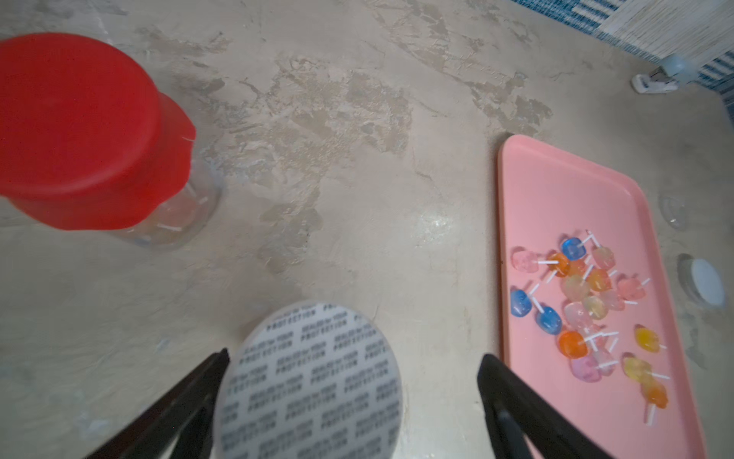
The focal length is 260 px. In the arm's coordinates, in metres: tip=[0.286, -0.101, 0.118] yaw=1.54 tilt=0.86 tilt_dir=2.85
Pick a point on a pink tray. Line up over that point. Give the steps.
Pink tray: pixel (562, 195)
Going straight down, the gripper lands at: (316, 346)
Offset right in the image ≈ 0.278 m
Offset up in the image ≈ 0.144 m
Image right, in the arm's axes = (cos(yaw), sin(yaw)) = (cos(1.54), sin(1.54)) = (0.031, 1.000)
Image up, in the arm's axes = (-sin(yaw), cos(yaw)) = (-1.000, 0.031)
Move = offset right × image right + offset up × image up = 0.278 × (0.031, 1.000) + 0.144 × (-1.000, 0.031) = (-0.135, 0.282) m
Goal = tip + move = (0.286, -0.101) + (-0.135, 0.282) = (0.151, 0.181) m
Length of the move = √((-0.135)² + 0.282²) = 0.313 m
Lined up before the move (within 0.02 m)? 0.313 ≥ 0.02, so no
